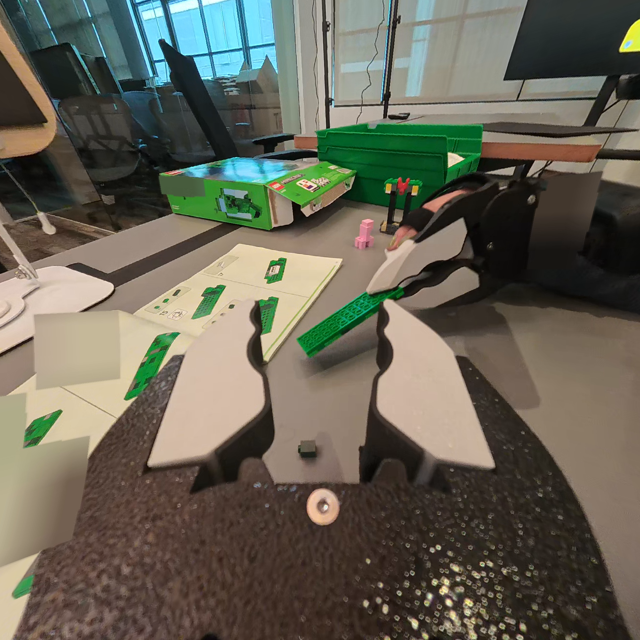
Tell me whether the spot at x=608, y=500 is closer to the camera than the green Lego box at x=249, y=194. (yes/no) yes
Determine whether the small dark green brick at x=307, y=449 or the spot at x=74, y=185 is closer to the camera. The small dark green brick at x=307, y=449 is nearer.
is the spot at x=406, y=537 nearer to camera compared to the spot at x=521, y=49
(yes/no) yes
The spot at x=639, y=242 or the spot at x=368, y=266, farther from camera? The spot at x=368, y=266 is further.
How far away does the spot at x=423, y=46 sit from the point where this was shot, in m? 3.059 m, roughly.
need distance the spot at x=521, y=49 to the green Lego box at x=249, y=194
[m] That's roughly 2.600 m.
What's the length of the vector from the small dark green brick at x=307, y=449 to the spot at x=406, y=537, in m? About 0.137 m, straight-line.
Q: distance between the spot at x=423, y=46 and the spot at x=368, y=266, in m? That's roughly 4.206 m.
